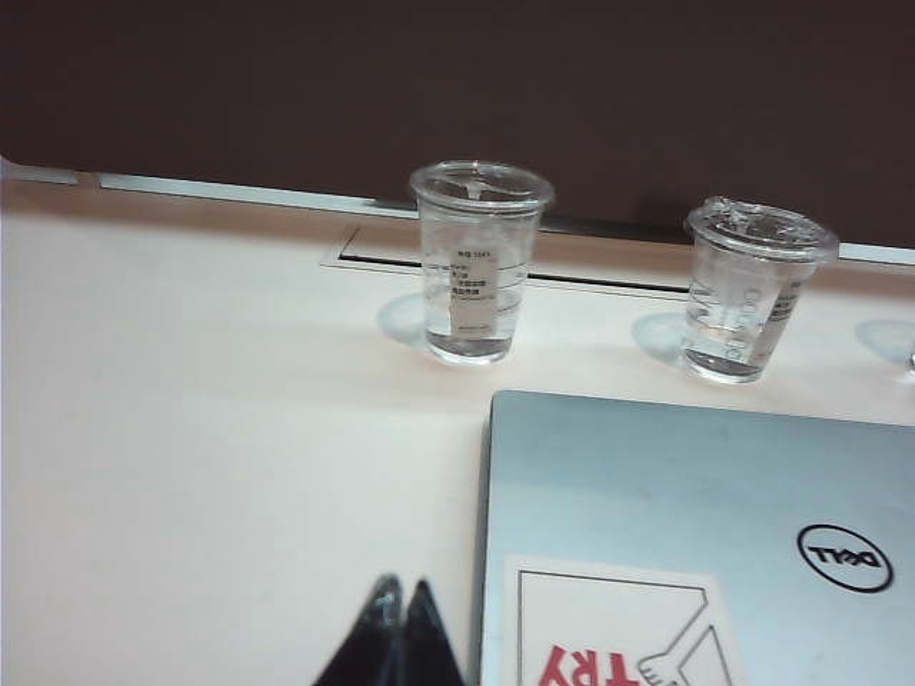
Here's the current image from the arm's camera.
Say which of the similar short cup at (x=476, y=266) and the laptop is closer to the gripper's fingertips.
Answer:
laptop
Measure how far the coffee cup at (x=751, y=295) is from the gripper's fingertips. (in cm) No need to be exact. Number only.
Answer:
39
